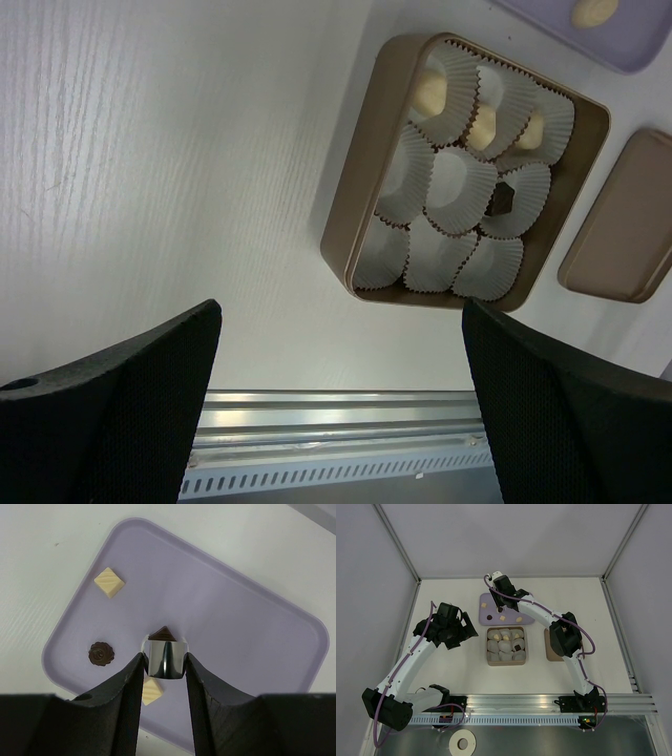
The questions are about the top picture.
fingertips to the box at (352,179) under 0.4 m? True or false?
True
